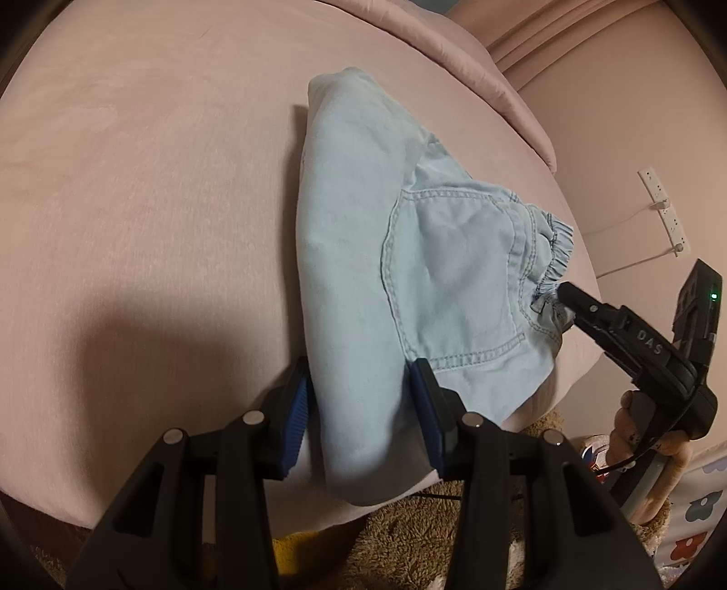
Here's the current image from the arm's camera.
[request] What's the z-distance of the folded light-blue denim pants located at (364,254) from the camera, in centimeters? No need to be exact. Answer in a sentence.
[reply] I'd estimate 12 cm.
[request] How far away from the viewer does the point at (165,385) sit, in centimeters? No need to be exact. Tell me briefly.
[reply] 8 cm, roughly.
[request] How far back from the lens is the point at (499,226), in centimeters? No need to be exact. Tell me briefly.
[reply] Depth: 17 cm.
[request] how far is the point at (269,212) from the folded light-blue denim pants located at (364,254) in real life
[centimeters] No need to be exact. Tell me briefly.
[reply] About 5 cm.
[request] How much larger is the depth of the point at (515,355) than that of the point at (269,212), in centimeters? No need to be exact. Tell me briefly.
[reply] 4 cm, approximately.
